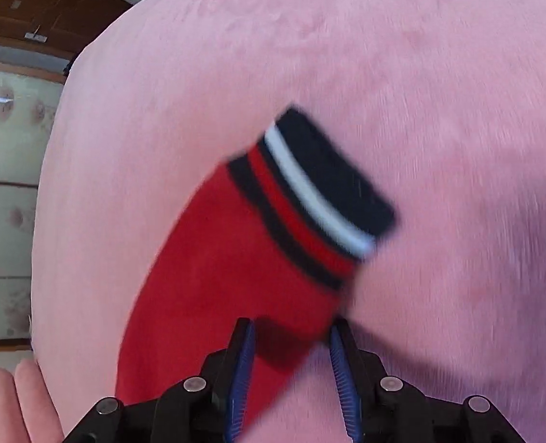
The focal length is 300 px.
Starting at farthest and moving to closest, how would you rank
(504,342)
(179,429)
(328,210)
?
(328,210) → (504,342) → (179,429)

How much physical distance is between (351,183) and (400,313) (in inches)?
1.95

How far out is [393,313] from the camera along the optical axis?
0.094 meters

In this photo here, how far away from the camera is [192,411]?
56 millimetres

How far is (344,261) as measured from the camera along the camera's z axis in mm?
104

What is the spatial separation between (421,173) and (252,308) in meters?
0.084

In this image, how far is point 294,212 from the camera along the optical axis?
0.377ft

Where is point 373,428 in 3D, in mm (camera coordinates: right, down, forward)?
(21, 45, 50)

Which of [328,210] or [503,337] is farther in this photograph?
[328,210]

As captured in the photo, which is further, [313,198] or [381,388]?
[313,198]

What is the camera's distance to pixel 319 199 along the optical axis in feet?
0.360

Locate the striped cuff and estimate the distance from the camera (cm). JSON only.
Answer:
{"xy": [320, 194], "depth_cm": 11.0}

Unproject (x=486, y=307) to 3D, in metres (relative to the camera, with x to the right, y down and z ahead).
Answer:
(0.069, 0.026, 0.075)

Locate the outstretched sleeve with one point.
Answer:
[229, 275]

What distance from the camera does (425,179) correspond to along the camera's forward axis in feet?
0.312

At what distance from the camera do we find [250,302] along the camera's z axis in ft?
0.387

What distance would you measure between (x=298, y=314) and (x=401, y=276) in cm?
4.3

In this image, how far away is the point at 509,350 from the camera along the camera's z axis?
0.220ft
